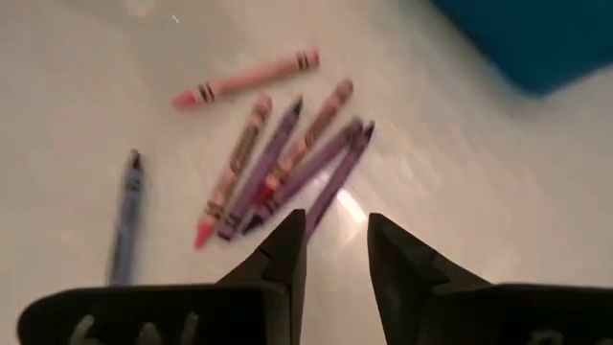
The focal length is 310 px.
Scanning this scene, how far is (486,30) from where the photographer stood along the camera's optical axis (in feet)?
0.631

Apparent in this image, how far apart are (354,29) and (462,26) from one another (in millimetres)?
71

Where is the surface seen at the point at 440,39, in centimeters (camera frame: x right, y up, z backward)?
(9.4, 9.6, -22.1)

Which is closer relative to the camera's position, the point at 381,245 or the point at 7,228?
the point at 381,245

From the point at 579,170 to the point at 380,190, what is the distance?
139 millimetres

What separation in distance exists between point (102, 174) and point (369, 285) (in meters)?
0.169

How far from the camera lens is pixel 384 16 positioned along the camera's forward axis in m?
0.220

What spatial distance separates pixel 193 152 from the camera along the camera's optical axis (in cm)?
19.5

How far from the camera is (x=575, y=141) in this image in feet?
0.692

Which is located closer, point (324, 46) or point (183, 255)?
point (183, 255)

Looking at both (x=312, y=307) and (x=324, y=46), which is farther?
(x=324, y=46)

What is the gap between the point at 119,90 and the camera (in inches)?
7.53

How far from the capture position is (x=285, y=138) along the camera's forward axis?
19.7 centimetres

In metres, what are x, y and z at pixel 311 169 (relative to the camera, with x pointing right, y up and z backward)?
(0.002, 0.003, -0.192)

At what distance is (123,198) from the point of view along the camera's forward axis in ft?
0.593

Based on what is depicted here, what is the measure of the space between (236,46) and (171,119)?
0.065 m

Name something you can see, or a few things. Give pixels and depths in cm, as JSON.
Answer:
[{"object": "grey-blue crayon", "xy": [125, 216], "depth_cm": 17.6}]

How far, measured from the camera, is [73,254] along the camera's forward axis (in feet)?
0.568
